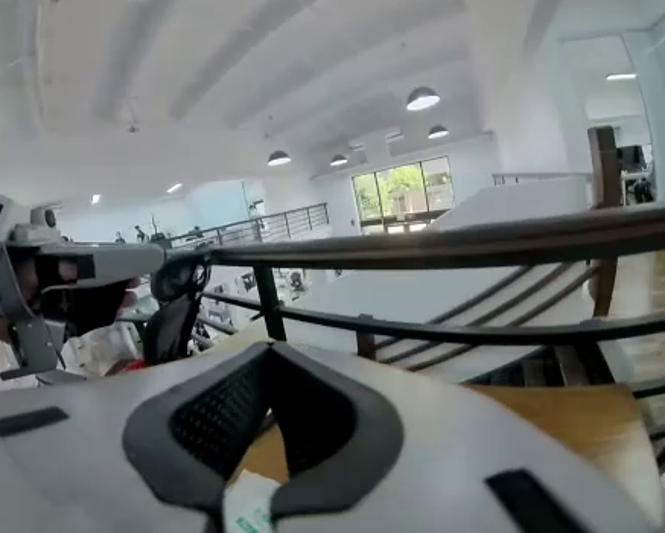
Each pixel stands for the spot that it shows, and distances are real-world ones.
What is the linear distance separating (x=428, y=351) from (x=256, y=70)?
15.088 feet

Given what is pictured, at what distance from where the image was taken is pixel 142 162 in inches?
132.56

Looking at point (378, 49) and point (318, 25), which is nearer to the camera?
point (318, 25)

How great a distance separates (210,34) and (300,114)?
3.052 meters

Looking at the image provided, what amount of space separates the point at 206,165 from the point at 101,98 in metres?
2.682

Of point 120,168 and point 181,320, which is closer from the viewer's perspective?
point 181,320

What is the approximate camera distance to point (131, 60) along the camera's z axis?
4.962 ft

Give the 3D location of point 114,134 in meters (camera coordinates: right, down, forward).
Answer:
(-4.183, -2.501, 2.729)

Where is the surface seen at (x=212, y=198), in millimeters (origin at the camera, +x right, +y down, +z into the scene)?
(-3079, -1715, 5202)

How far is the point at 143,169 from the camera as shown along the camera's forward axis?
3482 mm

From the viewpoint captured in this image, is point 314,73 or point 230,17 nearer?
point 230,17

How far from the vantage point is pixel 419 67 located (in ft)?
11.721

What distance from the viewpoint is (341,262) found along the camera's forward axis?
56.7 cm

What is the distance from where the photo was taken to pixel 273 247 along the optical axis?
2.192 ft

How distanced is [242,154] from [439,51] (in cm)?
483.1

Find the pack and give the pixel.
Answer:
(248,521)

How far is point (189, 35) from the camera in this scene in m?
1.679

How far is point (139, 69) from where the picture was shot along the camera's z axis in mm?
1765
